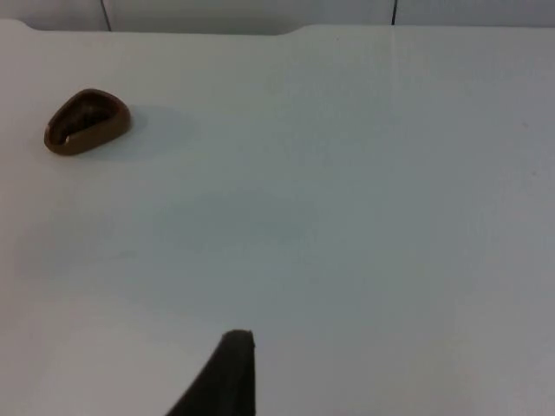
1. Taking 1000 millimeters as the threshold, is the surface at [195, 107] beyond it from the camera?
nope
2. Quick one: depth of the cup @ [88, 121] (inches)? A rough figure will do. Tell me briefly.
The range from the camera to the cup @ [88, 121] is 23 inches.
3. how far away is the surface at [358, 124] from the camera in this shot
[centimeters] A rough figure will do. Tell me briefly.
The depth of the surface at [358, 124] is 59 centimeters.
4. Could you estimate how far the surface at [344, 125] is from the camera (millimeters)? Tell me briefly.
The depth of the surface at [344, 125] is 587 millimeters.
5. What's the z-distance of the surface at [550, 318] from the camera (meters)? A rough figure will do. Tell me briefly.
The surface at [550, 318] appears at a camera distance of 0.42 meters.
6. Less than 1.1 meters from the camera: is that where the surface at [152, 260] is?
yep
